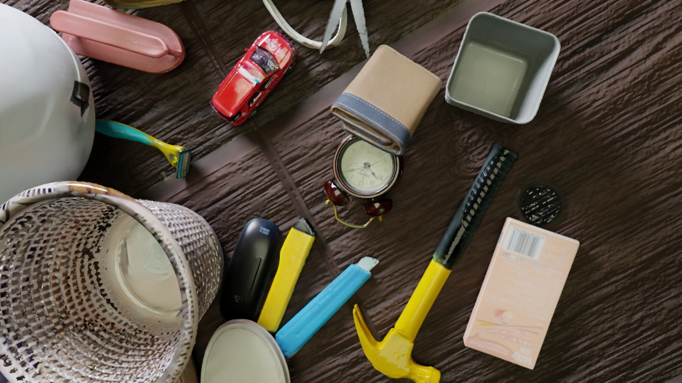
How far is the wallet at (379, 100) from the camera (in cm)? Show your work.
Edge pixels: (409, 59), (361, 138)
Actual size across the line of sight ≈ 10.2 cm
Size in pixels = √((409 − 361)² + (138 − 59)²) = 92 px
Focal length ≈ 540 px
Distance from the camera = focal length × actual size / size in pixels = 540 × 10.2 / 92 = 59.9 cm
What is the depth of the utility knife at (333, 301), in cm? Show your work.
Edge pixels: (280, 349), (372, 257)
Actual size across the line of sight ≈ 15.5 cm
Size in pixels = √((372 − 280)² + (349 − 257)²) = 130 px
Distance from the camera = focal length × actual size / size in pixels = 540 × 15.5 / 130 = 64.4 cm
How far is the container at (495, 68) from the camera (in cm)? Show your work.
Edge pixels: (518, 22), (485, 117)
Actual size across the line of sight ≈ 10.6 cm
Size in pixels = √((518 − 485)² + (117 − 22)²) = 101 px
Distance from the camera = focal length × actual size / size in pixels = 540 × 10.6 / 101 = 56.7 cm
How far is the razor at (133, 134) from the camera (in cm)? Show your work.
Edge pixels: (97, 119), (188, 172)
Actual size across the line of sight ≈ 12.7 cm
Size in pixels = √((188 − 97)² + (172 − 119)²) = 105 px
Distance from the camera = focal length × actual size / size in pixels = 540 × 12.7 / 105 = 65.3 cm
